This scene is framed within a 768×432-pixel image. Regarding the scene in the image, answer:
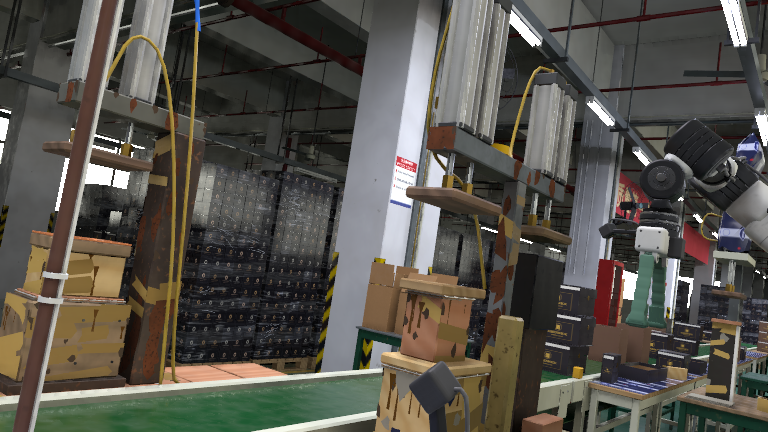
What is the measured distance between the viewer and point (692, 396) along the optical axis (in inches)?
94.84

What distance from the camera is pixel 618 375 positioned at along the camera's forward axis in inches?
108.38

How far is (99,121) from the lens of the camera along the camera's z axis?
1330.6cm

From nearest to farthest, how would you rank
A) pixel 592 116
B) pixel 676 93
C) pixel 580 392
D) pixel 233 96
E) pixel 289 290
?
pixel 580 392
pixel 289 290
pixel 676 93
pixel 592 116
pixel 233 96

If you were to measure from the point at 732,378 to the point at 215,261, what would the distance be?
4.09m

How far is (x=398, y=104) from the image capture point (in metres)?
4.10

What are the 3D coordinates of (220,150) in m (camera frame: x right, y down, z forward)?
(-4.441, -1.779, 15.935)

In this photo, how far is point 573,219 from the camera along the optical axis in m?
7.92

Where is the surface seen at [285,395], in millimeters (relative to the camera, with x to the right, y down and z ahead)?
(-241, 438, 1433)

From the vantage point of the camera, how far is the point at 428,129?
3.871 ft

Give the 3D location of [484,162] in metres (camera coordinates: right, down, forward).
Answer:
(0.207, -0.110, 1.211)

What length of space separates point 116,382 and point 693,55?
25.984 ft

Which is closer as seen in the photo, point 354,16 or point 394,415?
point 394,415

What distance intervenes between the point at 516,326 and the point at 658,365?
2388 millimetres

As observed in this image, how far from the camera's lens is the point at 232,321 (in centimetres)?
545.3

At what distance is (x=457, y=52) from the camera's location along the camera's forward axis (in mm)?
1153

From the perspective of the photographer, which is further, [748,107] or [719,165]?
[748,107]

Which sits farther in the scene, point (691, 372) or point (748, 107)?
point (748, 107)

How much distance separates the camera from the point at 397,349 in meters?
4.17

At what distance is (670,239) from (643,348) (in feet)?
9.20

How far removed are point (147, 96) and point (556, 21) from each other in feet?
19.22

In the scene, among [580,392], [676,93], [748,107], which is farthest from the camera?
[676,93]

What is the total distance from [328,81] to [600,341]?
24.237ft
